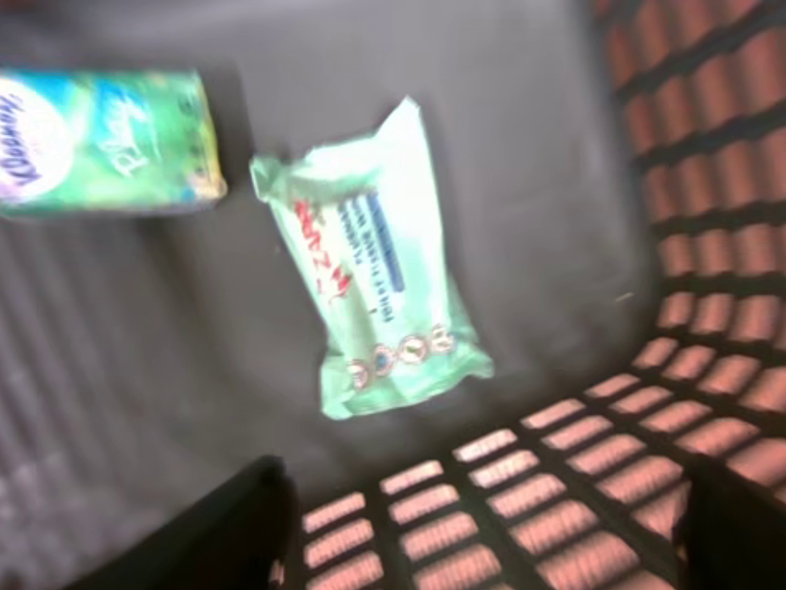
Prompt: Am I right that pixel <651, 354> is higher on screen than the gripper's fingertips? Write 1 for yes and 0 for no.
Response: 1

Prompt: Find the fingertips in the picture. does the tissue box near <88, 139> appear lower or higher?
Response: Higher

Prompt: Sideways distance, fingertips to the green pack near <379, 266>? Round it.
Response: 4 centimeters left

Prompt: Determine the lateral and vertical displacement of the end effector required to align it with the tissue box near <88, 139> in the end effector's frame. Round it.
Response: 13 centimeters left / 4 centimeters up

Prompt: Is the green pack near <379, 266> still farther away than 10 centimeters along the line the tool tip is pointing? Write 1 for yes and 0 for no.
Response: 1

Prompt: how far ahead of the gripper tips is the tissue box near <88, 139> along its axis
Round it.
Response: Around 12 centimeters

